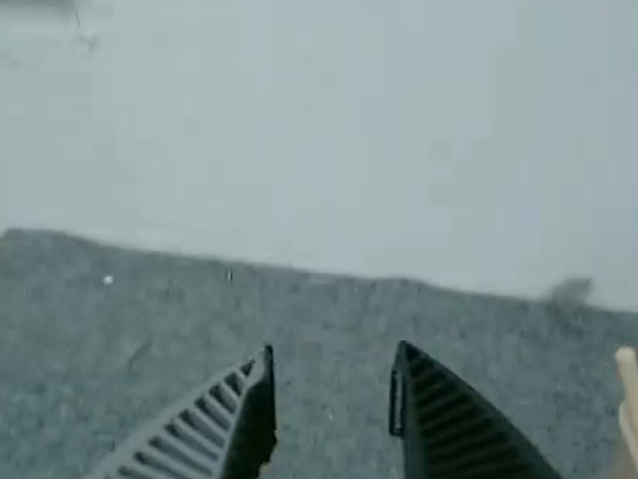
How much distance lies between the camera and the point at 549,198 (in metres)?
0.43

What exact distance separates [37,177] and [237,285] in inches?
7.84

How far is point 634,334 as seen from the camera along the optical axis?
41.8cm

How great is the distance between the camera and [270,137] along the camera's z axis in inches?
18.05

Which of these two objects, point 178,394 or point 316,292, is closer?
point 178,394

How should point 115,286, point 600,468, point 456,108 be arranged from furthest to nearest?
point 115,286 > point 456,108 > point 600,468

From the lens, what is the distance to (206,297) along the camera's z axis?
47.4 cm

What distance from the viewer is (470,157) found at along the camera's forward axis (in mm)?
427

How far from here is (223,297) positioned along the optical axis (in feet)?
1.55

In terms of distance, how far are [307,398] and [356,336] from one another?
0.203 ft

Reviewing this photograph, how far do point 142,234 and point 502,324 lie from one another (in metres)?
0.30

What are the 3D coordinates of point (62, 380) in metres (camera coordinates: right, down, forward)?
(-0.165, 0.091, 0.412)

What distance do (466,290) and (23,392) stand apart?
317 mm

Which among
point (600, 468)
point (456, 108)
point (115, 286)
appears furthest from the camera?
point (115, 286)

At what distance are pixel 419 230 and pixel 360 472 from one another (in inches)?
7.49

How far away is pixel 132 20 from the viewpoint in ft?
1.43

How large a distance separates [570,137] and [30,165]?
41.8 centimetres

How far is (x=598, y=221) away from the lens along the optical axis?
1.402ft

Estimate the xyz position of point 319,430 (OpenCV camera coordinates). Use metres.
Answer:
(0.000, 0.112, 0.368)

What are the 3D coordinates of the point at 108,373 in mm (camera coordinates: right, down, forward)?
(-137, 87, 414)

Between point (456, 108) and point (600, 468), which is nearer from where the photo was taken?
point (600, 468)

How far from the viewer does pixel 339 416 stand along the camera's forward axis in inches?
14.80

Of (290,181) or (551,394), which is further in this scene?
(290,181)
